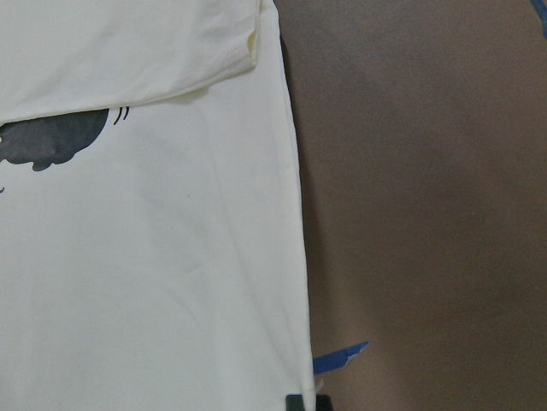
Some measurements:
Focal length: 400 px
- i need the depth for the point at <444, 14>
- About 26.4 cm.
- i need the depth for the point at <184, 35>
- About 32.7 cm.
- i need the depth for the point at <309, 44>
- About 29.2 cm.
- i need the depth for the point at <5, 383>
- About 32.5 cm.
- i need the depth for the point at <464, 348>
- About 22.8 cm.
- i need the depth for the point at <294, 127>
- About 28.3 cm.
